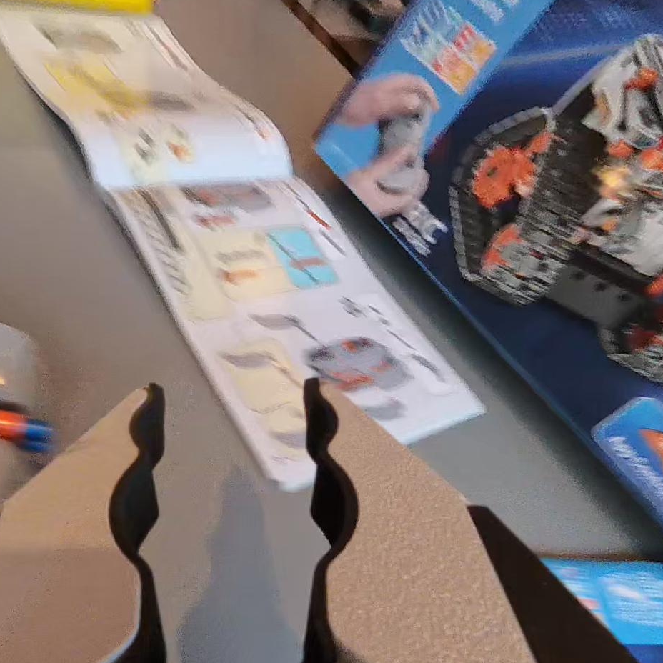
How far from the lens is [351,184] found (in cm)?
35.4

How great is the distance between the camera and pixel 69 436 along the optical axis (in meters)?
0.198

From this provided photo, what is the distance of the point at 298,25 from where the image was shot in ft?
1.840

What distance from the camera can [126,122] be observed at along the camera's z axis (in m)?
0.324

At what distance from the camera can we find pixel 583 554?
0.849 ft

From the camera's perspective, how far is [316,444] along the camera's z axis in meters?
0.130

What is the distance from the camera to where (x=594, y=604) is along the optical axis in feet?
0.769

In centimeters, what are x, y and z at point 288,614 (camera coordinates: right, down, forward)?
(-1.5, 9.8, 18.4)

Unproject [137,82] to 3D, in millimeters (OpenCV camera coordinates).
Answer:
(-127, -153, 385)

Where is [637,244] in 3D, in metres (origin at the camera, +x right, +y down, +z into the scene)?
(0.123, -0.032, 0.276)

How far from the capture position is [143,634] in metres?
0.065

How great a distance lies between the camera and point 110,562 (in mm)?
75
